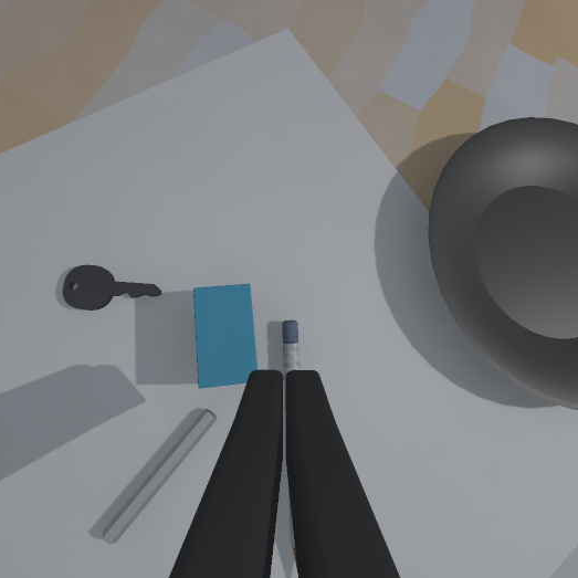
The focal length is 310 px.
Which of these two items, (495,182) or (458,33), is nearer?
(495,182)

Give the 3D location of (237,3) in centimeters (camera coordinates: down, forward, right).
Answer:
(-17.3, 19.3, -3.2)

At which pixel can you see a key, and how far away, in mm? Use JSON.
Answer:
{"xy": [100, 287], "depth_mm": 142}

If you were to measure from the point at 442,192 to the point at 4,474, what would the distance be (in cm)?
23.1

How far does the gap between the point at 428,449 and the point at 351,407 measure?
0.041 m

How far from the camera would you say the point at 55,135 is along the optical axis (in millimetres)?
158

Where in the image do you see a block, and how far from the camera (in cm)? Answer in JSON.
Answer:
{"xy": [224, 335], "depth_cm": 12.5}

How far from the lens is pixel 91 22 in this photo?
6.97 inches

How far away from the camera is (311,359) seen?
15.1 centimetres

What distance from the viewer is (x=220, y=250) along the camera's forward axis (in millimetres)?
157

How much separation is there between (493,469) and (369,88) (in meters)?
0.217

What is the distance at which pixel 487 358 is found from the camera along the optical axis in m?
0.144

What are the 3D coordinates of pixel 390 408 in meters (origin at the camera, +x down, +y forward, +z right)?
(0.057, 0.150, 0.049)

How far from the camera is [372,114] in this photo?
18.8cm

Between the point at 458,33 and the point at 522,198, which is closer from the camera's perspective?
the point at 522,198

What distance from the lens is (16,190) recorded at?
0.492ft

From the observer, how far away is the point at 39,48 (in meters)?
0.170

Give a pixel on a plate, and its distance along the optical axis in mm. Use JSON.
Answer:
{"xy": [524, 253], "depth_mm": 173}

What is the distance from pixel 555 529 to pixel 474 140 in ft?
0.641

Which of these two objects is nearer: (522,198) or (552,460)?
(552,460)
